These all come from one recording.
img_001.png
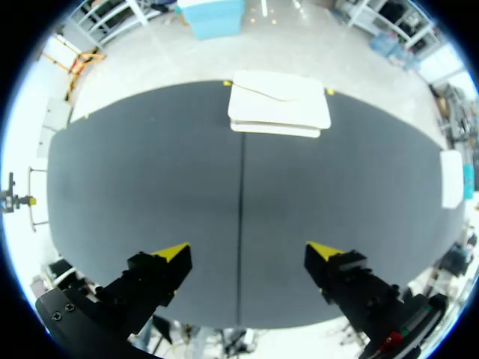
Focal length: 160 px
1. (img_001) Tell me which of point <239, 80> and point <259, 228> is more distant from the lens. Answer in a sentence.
Point <259, 228>, it's more distant.
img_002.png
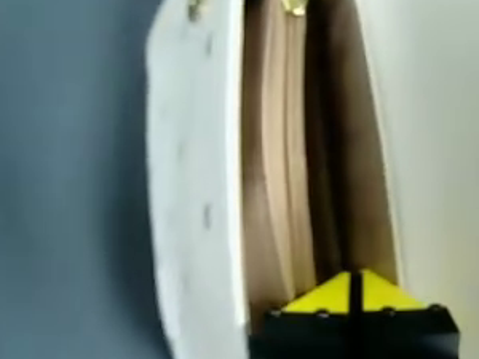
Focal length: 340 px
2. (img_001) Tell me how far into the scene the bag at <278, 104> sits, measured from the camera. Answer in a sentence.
The camera is 266 millimetres from the bag at <278, 104>.
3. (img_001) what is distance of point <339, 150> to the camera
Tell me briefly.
Estimated at 328 millimetres.
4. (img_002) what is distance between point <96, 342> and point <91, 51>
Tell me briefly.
roughly 157 millimetres
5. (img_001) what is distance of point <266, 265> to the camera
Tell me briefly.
327 millimetres.
